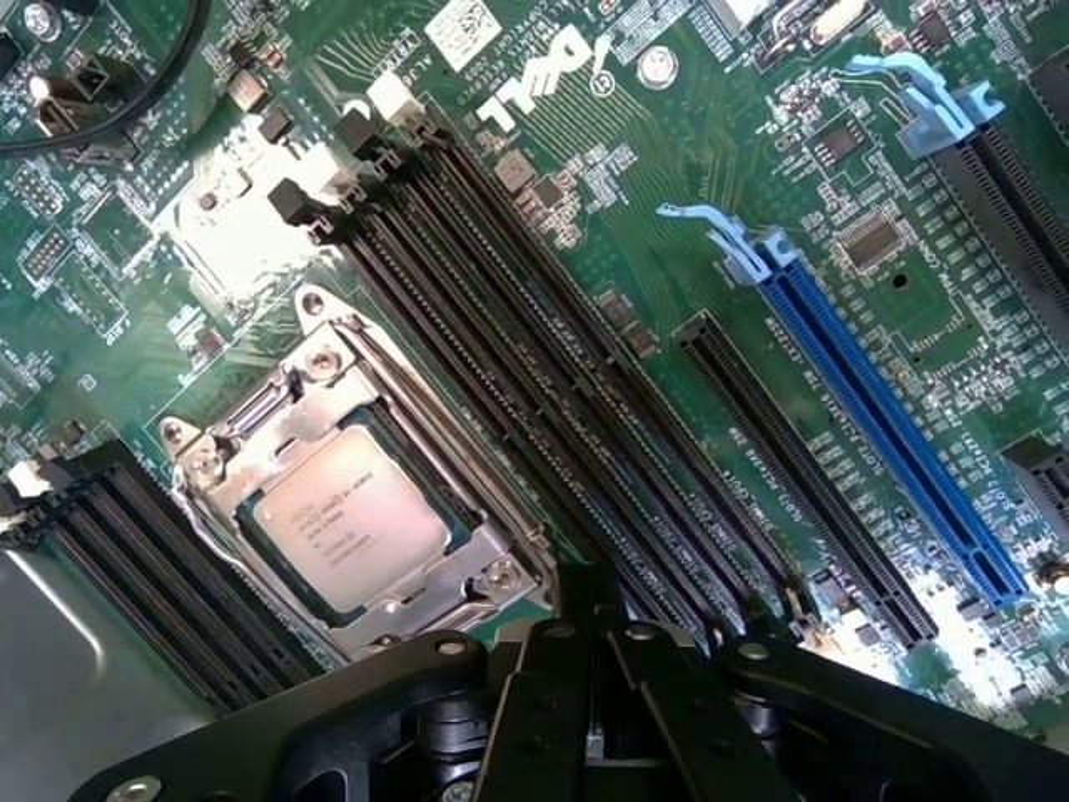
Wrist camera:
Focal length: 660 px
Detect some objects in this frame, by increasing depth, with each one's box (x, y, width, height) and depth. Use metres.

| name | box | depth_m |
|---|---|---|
| black cable | [0, 0, 212, 159] | 0.135 |
| silver CPU processor | [159, 286, 391, 376] | 0.164 |
| green motherboard | [0, 0, 1069, 733] | 0.166 |

